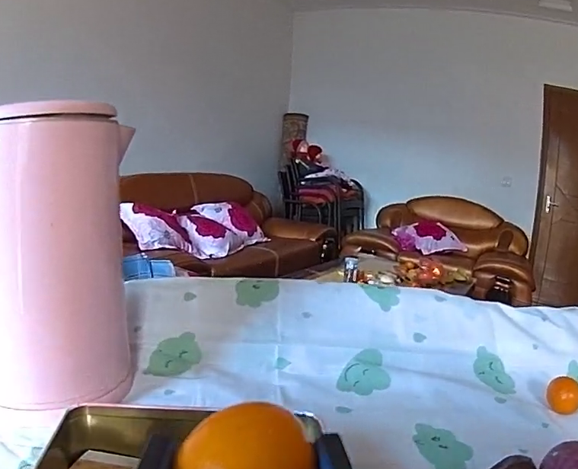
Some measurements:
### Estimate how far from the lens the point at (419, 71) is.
4.33 m

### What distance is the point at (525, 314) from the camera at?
0.50 m

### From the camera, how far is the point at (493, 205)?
4.11 m

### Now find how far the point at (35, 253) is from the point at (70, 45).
2.82 m

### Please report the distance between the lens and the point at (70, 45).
2.54 m

